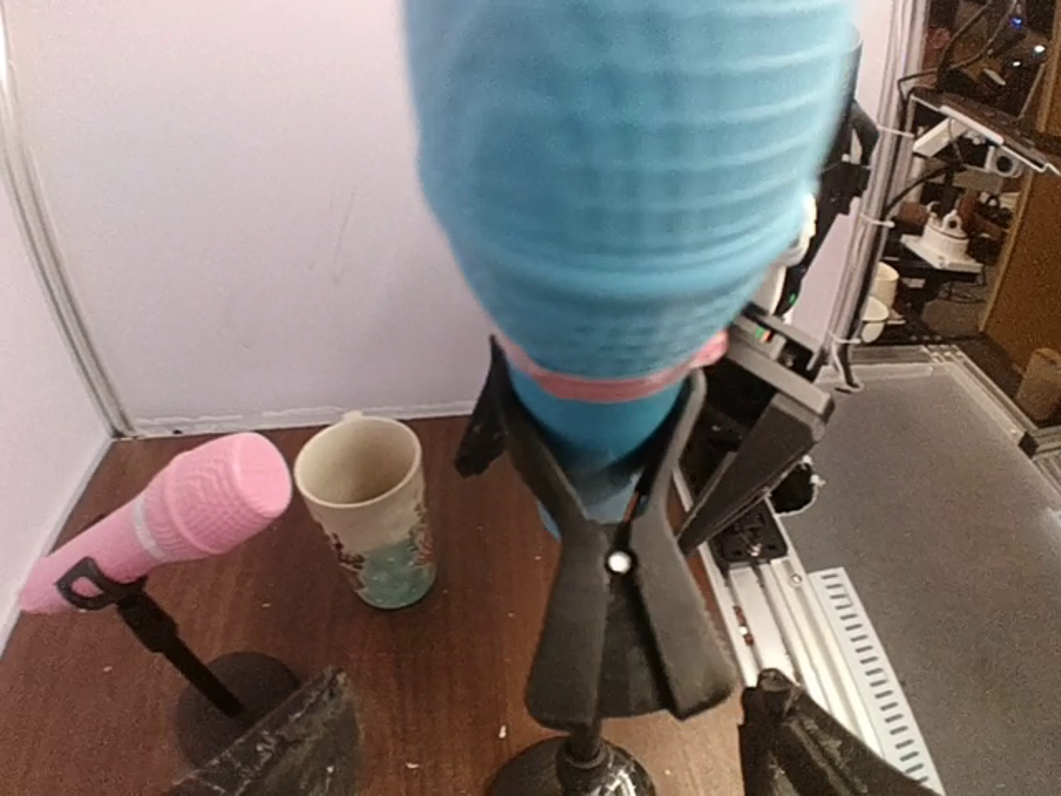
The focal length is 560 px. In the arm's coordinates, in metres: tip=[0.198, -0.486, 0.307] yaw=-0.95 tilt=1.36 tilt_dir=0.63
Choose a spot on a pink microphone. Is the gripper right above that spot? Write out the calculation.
Pink microphone: at (158, 519)
Spot straight below the gripper: (550, 704)
Error right in the image ≈ -0.159 m
Error up in the image ≈ 0.080 m
Image right, in the arm's axes = (cos(yaw), sin(yaw)) = (cos(-0.95), sin(-0.95)) = (0.582, -0.813)
Image up, in the arm's axes = (-sin(yaw), cos(yaw)) = (0.813, 0.582)
Move = error right * image right + error up * image up = -0.159 * (0.582, -0.813) + 0.080 * (0.813, 0.582) = (-0.027, 0.176) m
Target = tip + move = (0.198, -0.486) + (-0.027, 0.176) = (0.171, -0.310) m
Length of the move = sqrt((-0.027)^2 + 0.176^2) = 0.178 m
Lined up (within 0.02 m)? 0.178 >= 0.02, so no
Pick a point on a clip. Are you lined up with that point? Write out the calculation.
Clip: at (610, 606)
Spot straight below the gripper: (550, 704)
Error right in the image ≈ 0.012 m
Error up in the image ≈ 0.015 m
Image right, in the arm's axes = (cos(yaw), sin(yaw)) = (cos(-0.95), sin(-0.95)) = (0.582, -0.813)
Image up, in the arm's axes = (-sin(yaw), cos(yaw)) = (0.813, 0.582)
Move = error right * image right + error up * image up = 0.012 * (0.582, -0.813) + 0.015 * (0.813, 0.582) = (0.019, -0.001) m
Target = tip + move = (0.198, -0.486) + (0.019, -0.001) = (0.217, -0.487) m
Length of the move = sqrt(0.019^2 + (-0.001)^2) = 0.019 m
Lined up (within 0.02 m)? 0.019 < 0.02, so yes
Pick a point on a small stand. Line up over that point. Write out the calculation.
Small stand: at (216, 689)
Spot straight below the gripper: (550, 704)
Error right in the image ≈ -0.239 m
Error up in the image ≈ 0.091 m
Image right, in the arm's axes = (cos(yaw), sin(yaw)) = (cos(-0.95), sin(-0.95)) = (0.582, -0.813)
Image up, in the arm's axes = (-sin(yaw), cos(yaw)) = (0.813, 0.582)
Move = error right * image right + error up * image up = -0.239 * (0.582, -0.813) + 0.091 * (0.813, 0.582) = (-0.065, 0.247) m
Target = tip + move = (0.198, -0.486) + (-0.065, 0.247) = (0.133, -0.239) m
Length of the move = sqrt((-0.065)^2 + 0.247^2) = 0.255 m
Lined up already (within 0.02 m)? 0.255 >= 0.02, so no
